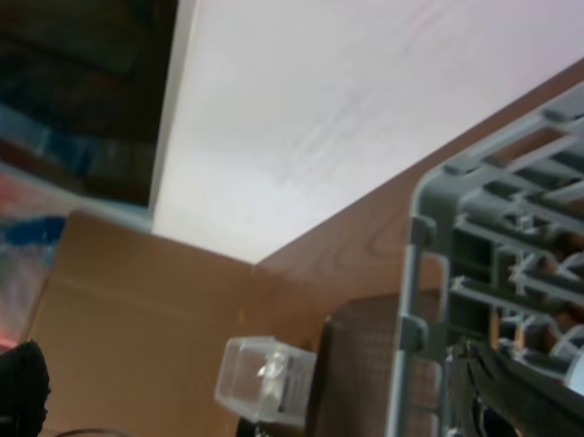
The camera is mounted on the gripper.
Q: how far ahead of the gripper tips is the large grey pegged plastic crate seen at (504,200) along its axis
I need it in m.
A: 0.27 m
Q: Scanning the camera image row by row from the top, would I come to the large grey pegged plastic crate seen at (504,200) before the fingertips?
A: yes
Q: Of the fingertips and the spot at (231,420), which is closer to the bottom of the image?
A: the spot at (231,420)
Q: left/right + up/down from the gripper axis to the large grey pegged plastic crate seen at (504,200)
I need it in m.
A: 0.24 m right and 0.06 m down
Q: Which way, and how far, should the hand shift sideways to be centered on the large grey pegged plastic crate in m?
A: 0.24 m right
